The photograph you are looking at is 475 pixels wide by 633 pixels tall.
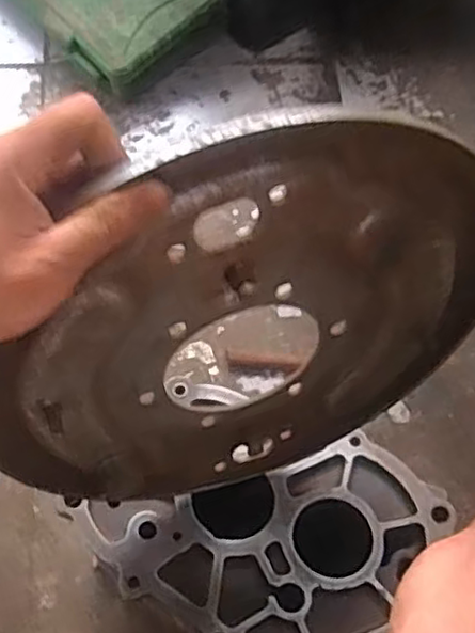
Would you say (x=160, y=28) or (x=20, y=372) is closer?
(x=20, y=372)

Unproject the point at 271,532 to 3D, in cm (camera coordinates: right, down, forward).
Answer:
(2.4, 15.8, 52.4)

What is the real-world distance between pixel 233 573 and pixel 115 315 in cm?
26.0

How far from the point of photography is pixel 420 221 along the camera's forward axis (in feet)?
1.18

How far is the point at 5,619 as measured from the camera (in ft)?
2.31

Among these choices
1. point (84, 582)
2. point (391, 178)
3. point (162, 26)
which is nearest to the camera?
point (391, 178)

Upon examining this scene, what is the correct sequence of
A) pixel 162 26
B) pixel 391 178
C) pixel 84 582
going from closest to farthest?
pixel 391 178, pixel 84 582, pixel 162 26

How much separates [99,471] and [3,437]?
7.4 cm

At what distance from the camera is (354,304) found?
15.66 inches

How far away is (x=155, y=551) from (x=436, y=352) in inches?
9.32

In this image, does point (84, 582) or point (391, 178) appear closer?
point (391, 178)

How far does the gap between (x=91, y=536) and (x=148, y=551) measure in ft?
0.14

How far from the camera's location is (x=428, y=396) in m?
0.85

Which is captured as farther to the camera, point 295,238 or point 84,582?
point 84,582

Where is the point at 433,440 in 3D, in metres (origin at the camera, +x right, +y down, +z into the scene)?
(0.217, 0.142, 0.835)

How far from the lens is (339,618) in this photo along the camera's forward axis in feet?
1.65

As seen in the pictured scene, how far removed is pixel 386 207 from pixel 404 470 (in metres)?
0.28

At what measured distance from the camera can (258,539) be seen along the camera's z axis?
520mm

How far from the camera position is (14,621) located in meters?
0.70

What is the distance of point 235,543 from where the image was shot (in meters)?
0.52

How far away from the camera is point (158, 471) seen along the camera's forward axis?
468mm

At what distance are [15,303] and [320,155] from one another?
0.14 meters

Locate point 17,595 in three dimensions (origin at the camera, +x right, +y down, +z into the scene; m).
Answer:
(-0.229, 0.291, 0.717)
